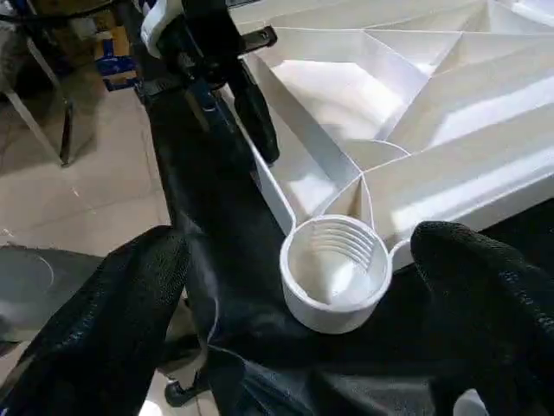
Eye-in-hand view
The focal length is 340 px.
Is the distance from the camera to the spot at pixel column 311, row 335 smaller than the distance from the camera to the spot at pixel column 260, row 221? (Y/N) Y
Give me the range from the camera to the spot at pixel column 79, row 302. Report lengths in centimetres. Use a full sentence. The spot at pixel column 79, row 302 sits 6 centimetres from the camera.
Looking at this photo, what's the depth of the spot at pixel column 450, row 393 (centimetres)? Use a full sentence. The scene depth at the spot at pixel column 450, row 393 is 17 centimetres.
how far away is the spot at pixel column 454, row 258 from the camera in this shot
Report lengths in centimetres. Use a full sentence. The spot at pixel column 454, row 258 is at a depth of 8 centimetres.
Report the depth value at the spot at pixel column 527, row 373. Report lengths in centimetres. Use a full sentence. The depth of the spot at pixel column 527, row 373 is 6 centimetres.
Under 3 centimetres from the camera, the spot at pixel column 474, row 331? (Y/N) N
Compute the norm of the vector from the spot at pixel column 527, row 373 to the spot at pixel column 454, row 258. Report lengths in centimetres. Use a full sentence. A straight line from the spot at pixel column 527, row 373 to the spot at pixel column 454, row 258 would be 3 centimetres long.
